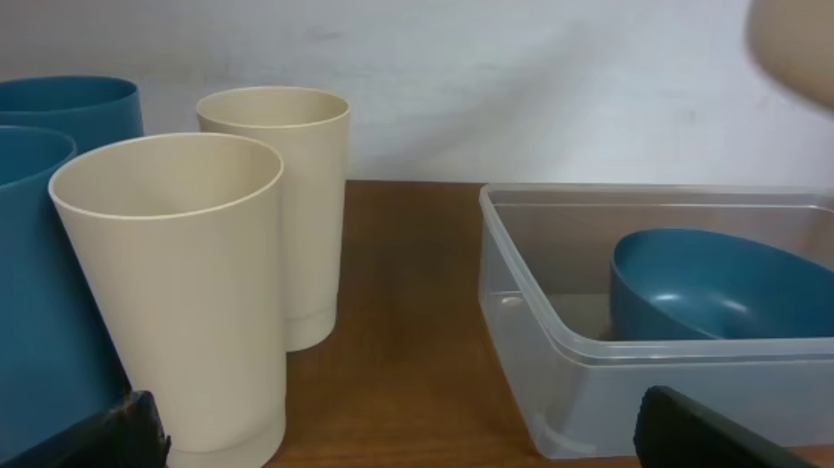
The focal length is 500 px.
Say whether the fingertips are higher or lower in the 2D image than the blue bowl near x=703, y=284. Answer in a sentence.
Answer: In the 2D image, the fingertips appear lower than the blue bowl near x=703, y=284.
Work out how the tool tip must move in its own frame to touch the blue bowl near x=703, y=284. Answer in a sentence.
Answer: In the end effector's own frame, reaching the blue bowl near x=703, y=284 takes a move of 24.6 cm to the right, 13.9 cm down and 27.8 cm forward.
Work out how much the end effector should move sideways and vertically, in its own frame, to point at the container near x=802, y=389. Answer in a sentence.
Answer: Aligning the claw with the container near x=802, y=389 in gripper coordinates takes 21.1 cm to the right and 11.3 cm down.
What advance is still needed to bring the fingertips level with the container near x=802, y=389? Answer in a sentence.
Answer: In the gripper's forward direction, the gap from the tips to the container near x=802, y=389 measures 12.8 cm.
